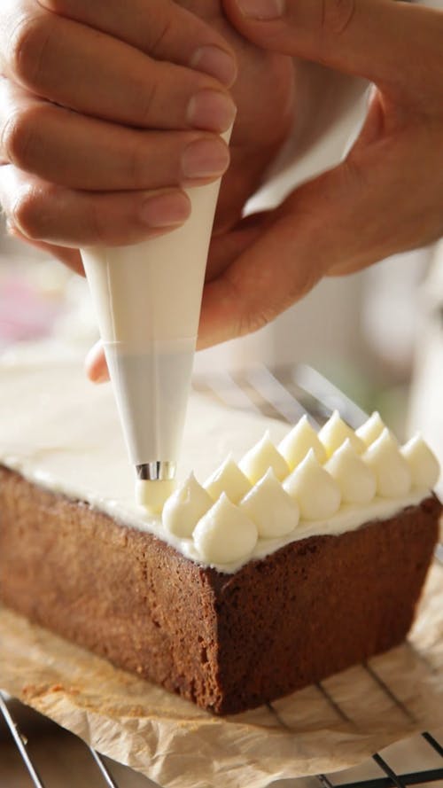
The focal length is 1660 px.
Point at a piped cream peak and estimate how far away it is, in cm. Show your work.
Pixel: (314, 489)
Opposite edges: (300, 463), (327, 518)
Apparent size = √((327 - 300)² + (518 - 463)²) = 61 px
Real size ≈ 1.9 cm
Distance from the camera = focal length × real size / apparent size = 1660 × 1.9 / 61 = 51.7 cm
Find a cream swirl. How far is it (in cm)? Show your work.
Pixel: (225, 534)
Opposite edges: (213, 563), (235, 505)
Apparent size = √((235 - 213)² + (563 - 505)²) = 62 px
Real size ≈ 1.8 cm
Distance from the camera = focal length × real size / apparent size = 1660 × 1.8 / 62 = 48.2 cm
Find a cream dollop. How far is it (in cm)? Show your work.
Pixel: (388, 466)
Opposite edges: (381, 433), (398, 497)
Apparent size = √((398 - 381)² + (497 - 433)²) = 66 px
Real size ≈ 2.1 cm
Distance from the camera = focal length × real size / apparent size = 1660 × 2.1 / 66 = 52.8 cm
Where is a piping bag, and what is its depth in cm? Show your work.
Pixel: (153, 337)
Opposite edges: (143, 504), (225, 135)
Apparent size = √((225 - 143)² + (504 - 135)²) = 378 px
Real size ≈ 10.4 cm
Distance from the camera = focal length × real size / apparent size = 1660 × 10.4 / 378 = 45.7 cm
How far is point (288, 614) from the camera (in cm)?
51.6
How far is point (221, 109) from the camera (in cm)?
42.6
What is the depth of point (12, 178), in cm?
44.2
